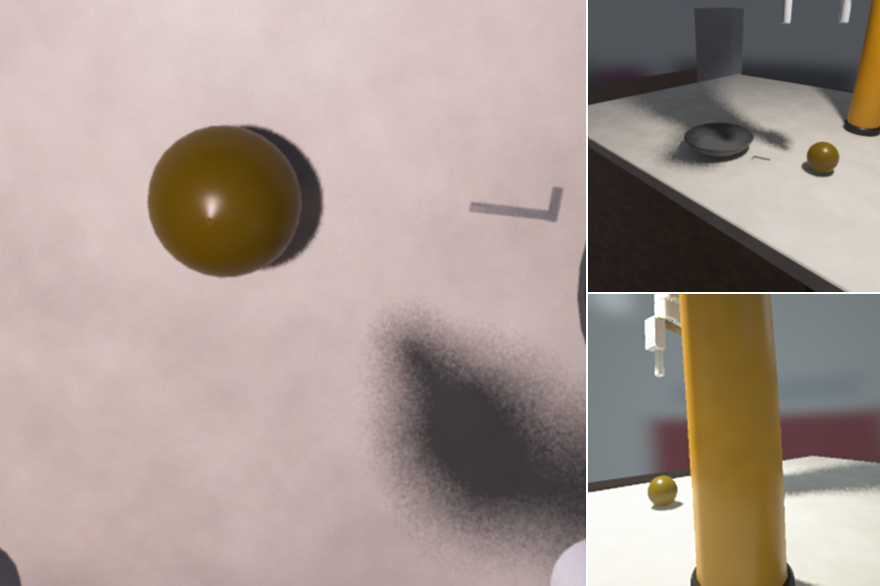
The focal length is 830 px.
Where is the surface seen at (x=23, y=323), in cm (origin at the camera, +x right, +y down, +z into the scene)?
(-11.6, 1.4, 37.7)

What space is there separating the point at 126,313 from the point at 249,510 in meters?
0.111

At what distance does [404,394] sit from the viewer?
36.8 centimetres

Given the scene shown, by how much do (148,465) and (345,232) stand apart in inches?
5.75

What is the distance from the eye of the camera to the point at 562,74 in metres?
0.314

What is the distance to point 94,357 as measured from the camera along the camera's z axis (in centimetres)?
37.9

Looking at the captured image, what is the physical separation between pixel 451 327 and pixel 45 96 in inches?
7.48

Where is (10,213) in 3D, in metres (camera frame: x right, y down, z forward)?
(-0.117, -0.033, 0.360)

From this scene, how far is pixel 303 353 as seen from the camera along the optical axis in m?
0.367

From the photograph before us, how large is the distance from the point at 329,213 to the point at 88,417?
14.7 cm

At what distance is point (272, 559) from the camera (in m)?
0.406

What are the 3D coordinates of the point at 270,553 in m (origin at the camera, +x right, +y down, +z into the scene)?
(-0.011, 0.126, 0.405)

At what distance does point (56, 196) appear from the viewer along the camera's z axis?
35.6 centimetres

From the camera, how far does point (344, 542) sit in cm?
39.8

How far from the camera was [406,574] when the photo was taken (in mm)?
400

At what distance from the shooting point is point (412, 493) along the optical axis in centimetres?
38.5

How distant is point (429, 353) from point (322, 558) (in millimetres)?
119
